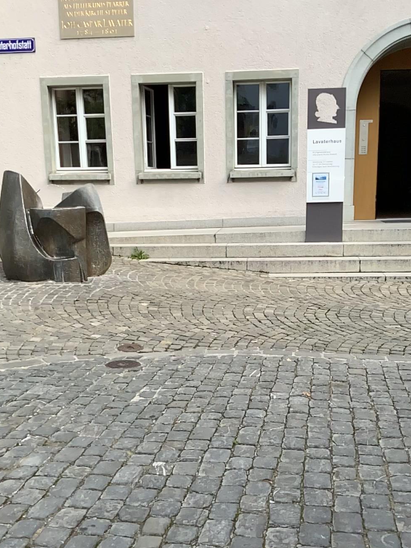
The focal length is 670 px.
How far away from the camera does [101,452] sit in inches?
128

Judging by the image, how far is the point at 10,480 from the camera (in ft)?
9.66

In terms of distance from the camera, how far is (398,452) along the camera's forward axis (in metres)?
3.28

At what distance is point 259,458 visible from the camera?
318cm

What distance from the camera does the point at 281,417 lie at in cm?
376

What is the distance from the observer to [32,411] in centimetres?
387

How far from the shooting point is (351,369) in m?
4.69

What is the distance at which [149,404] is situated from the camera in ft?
13.1

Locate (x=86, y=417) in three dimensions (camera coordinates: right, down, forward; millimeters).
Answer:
(-679, 819, 3764)

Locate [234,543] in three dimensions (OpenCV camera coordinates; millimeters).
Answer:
(108, 1004, 2416)

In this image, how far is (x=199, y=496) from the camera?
279 cm
